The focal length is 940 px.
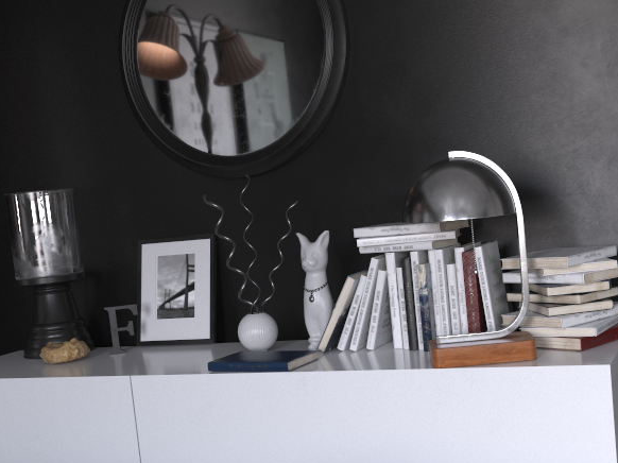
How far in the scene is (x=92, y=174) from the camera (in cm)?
376

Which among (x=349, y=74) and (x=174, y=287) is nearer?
(x=349, y=74)

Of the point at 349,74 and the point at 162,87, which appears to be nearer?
the point at 349,74

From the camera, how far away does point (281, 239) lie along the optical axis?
10.3 ft

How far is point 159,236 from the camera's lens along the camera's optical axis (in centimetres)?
366

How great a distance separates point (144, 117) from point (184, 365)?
3.36 ft

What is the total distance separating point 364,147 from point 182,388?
105cm

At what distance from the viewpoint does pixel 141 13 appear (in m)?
3.58

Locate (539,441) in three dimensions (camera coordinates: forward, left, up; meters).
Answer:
(2.46, -0.62, -0.56)

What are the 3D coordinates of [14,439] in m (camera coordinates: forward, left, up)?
(3.18, 0.99, -0.70)

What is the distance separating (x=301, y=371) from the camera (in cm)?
275

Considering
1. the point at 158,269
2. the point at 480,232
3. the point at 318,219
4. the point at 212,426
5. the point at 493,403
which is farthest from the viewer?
the point at 158,269

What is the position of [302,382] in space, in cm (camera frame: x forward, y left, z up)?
(273, 2, -44)

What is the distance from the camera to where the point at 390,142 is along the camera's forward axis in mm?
3259

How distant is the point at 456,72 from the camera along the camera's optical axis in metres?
3.15

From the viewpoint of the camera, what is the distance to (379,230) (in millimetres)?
2965

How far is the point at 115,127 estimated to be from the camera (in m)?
3.71

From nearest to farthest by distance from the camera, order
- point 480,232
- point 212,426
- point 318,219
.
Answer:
point 212,426 → point 480,232 → point 318,219

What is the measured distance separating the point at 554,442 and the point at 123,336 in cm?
192

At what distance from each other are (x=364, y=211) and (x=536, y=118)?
673 millimetres

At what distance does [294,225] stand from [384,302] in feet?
1.90

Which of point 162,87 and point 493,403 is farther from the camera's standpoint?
point 162,87

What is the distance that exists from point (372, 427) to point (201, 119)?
1417 millimetres
